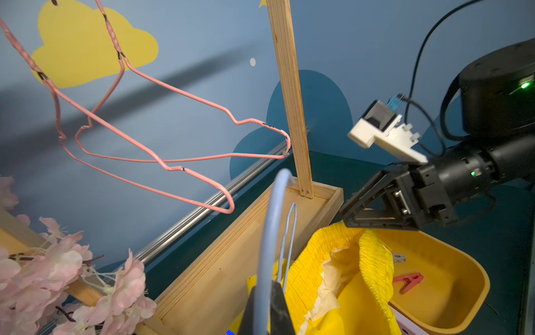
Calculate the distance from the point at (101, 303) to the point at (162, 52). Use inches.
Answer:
20.5 inches
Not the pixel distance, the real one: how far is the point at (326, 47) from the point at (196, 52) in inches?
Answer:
16.9 inches
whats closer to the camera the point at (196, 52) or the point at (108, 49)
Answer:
The point at (108, 49)
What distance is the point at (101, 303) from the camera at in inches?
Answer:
6.9 inches
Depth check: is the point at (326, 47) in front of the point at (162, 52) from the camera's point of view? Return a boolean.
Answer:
False
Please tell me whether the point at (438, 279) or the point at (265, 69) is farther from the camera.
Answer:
The point at (265, 69)
